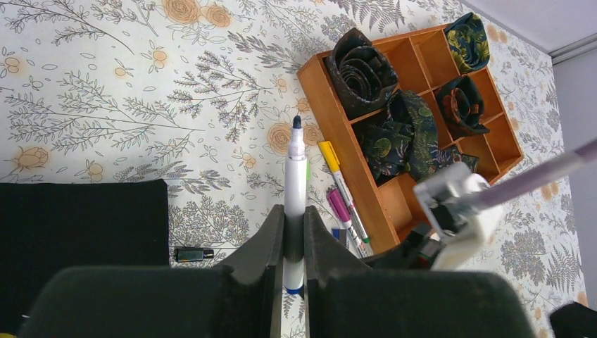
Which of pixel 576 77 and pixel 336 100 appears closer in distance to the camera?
pixel 336 100

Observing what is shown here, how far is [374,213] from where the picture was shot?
36.6cm

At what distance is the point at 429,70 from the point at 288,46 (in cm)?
25.6

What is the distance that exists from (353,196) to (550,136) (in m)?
0.600

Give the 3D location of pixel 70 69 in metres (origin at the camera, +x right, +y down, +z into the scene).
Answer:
(-0.209, -0.093, 0.273)

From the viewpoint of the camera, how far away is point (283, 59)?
38.3 cm

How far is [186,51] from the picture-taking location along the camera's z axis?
0.326m

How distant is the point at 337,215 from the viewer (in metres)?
0.379

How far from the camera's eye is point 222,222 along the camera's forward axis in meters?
0.313

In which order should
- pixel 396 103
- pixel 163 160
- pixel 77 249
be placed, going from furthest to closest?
pixel 396 103 > pixel 163 160 > pixel 77 249

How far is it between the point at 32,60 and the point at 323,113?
28.6 cm

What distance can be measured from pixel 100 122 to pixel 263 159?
162 millimetres

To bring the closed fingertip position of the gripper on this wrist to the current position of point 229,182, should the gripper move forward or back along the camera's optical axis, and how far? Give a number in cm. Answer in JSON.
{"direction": "forward", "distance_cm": 17.5}

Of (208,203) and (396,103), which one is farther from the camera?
(396,103)

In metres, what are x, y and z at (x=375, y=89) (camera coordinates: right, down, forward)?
(0.094, -0.101, 0.375)

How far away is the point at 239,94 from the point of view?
13.66 inches

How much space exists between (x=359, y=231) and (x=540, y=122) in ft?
1.911

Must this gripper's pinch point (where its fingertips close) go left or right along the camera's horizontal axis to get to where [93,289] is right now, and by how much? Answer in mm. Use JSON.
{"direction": "left", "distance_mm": 19}

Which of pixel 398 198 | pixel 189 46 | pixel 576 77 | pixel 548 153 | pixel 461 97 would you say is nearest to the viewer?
pixel 189 46

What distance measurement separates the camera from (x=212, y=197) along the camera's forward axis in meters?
0.313

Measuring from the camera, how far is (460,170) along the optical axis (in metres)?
0.179

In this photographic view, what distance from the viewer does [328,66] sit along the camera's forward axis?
0.342m

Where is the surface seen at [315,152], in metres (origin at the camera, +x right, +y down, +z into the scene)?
(0.020, -0.024, 0.381)

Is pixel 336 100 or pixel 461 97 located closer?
pixel 336 100

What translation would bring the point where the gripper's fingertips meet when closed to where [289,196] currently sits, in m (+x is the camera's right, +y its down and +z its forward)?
(-0.001, -0.010, -0.030)

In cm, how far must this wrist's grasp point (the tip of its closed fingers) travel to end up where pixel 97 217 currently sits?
18.6

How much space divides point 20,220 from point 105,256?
62 mm
